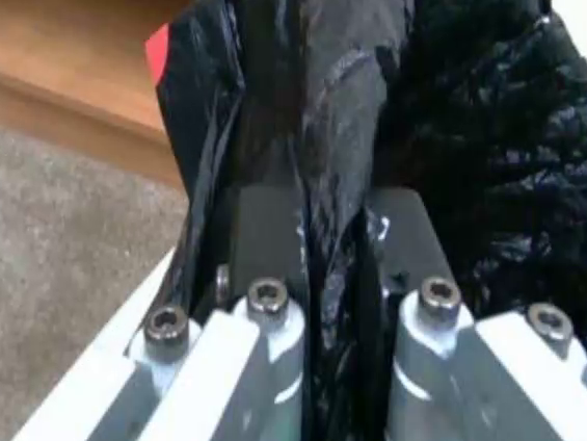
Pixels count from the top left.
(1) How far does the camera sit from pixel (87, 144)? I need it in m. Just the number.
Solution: 0.566
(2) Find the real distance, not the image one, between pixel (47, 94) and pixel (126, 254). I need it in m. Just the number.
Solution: 0.155
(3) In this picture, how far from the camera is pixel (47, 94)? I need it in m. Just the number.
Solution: 0.526
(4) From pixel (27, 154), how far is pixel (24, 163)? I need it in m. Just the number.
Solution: 0.012
